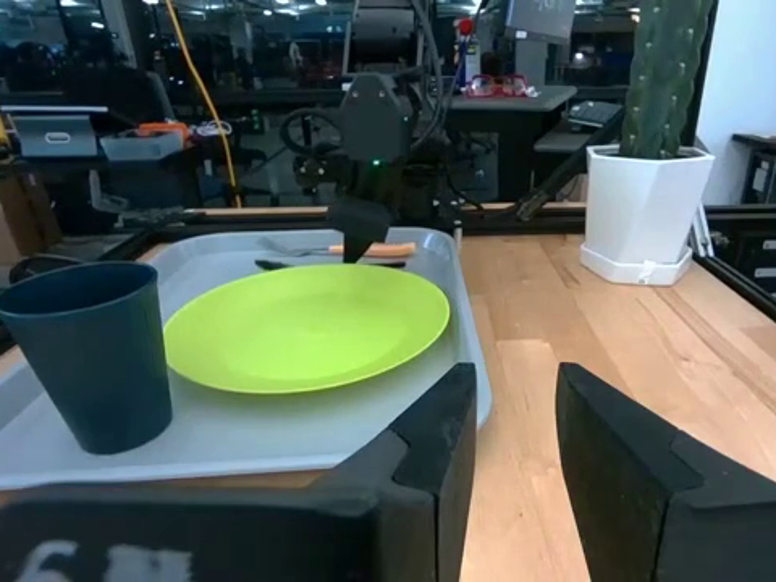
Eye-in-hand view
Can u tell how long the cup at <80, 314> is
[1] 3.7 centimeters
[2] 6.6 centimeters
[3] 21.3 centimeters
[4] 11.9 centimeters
[4]
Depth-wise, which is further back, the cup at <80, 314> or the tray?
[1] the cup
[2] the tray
[2]
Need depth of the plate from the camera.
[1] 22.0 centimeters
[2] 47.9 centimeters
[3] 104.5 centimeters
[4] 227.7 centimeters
[2]
